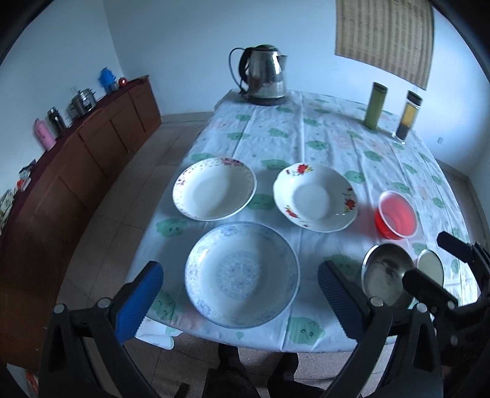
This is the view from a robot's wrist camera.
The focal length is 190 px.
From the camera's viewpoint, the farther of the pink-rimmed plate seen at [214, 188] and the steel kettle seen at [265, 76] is the steel kettle.
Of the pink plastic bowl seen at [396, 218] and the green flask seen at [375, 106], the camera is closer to the pink plastic bowl.
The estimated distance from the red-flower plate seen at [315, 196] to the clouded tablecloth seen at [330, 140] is 239 millimetres.
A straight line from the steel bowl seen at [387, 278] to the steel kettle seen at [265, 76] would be 718 millimetres long.
